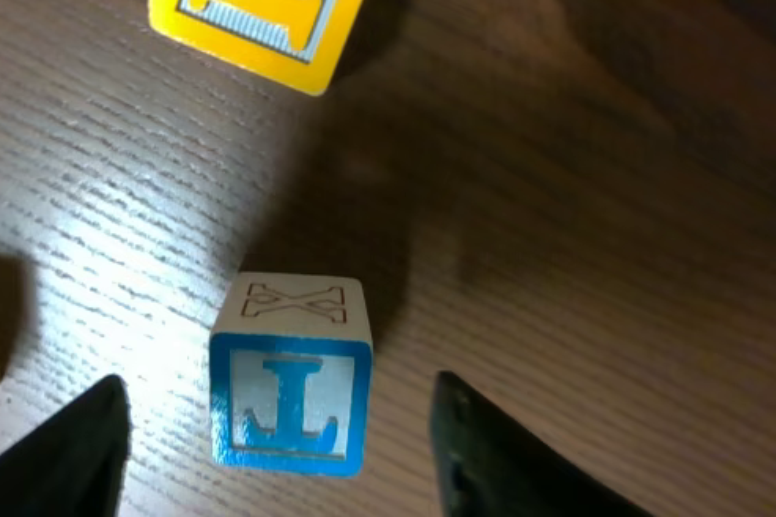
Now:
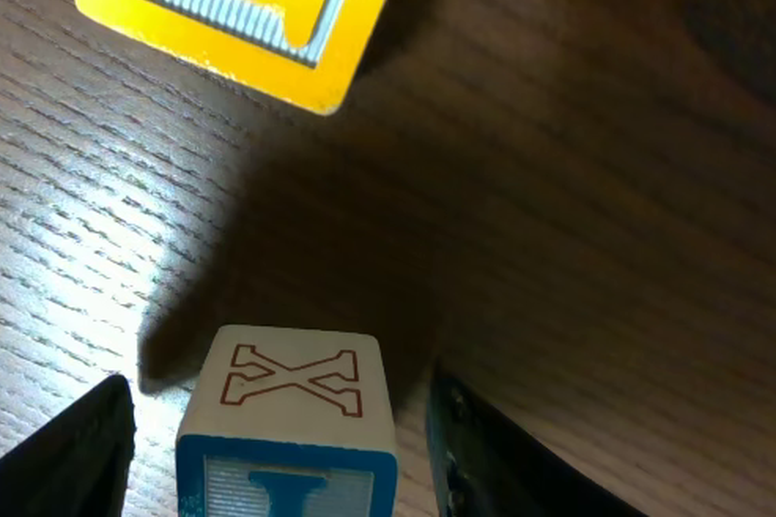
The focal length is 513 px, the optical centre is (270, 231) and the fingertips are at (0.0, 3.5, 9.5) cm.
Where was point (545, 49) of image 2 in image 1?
[480, 55]
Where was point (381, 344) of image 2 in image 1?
[363, 284]
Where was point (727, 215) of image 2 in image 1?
[618, 178]
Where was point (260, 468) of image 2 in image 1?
[271, 358]
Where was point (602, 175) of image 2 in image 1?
[526, 149]
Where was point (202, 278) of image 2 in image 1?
[222, 235]
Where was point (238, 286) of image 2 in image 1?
[252, 241]
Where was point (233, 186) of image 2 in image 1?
[247, 161]
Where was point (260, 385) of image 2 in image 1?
[270, 306]
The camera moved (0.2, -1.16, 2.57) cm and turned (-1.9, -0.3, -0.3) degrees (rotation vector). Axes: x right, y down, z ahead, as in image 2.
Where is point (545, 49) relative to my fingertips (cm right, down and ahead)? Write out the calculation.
In image 1: (480, 55)
Lens distortion: small
Corrected for the turn = (480, 55) rotated by (1.9, 0.3, 0.3) degrees = (487, 36)
Parallax in x = 487 - 545 = -58 px
Pixels from centre = 487 - 270 = 217 px
Depth = (focal length * move right - pixels from centre * move ahead) / parallax = (513 * 0.2 - 217 * 2.57) / (-58) = (102.6 - 557.69) / (-58) = -455.09 / (-58) = 7.8 cm
Right of the camera = (x - centre x) * depth / focal length = (545 - 270) * 7.8 / 513 = 4.2 cm
Down from the camera = (y - centre y) * depth / focal length = (49 - 231) * 7.8 / 513 = -2.8 cm
Offset = (right, down, depth) - fingertips = (4.2, -2.8, 7.8) - (0.0, 3.5, 9.5) = (4.2, -6.3, -1.7) cm
If I closed now, would that point be between the fingertips? no
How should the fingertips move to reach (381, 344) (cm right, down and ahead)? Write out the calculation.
In image 1: (363, 284)
Lens distortion: small
Corrected for the turn = (363, 284) rotated by (1.9, 0.3, 0.3) degrees = (365, 267)
Parallax in y = 267 - 344 = -77 px
Pixels from centre = 267 - 231 = 36 px
Depth = (focal length * move down - pixels from centre * move ahead) / parallax = (513 * (-1.16) - 36 * 2.57) / (-77) = (-595.08 - 92.52) / (-77) = -687.6 / (-77) = 8.9 cm
Right of the camera = (x - centre x) * depth / focal length = (381 - 270) * 8.9 / 513 = 1.9 cm
Down from the camera = (y - centre y) * depth / focal length = (344 - 231) * 8.9 / 513 = 2.0 cm
Offset = (right, down, depth) - fingertips = (1.9, 2.0, 8.9) - (0.0, 3.5, 9.5) = (1.9, -1.5, -0.6) cm
If I closed now, would that point be between the fingertips? maybe
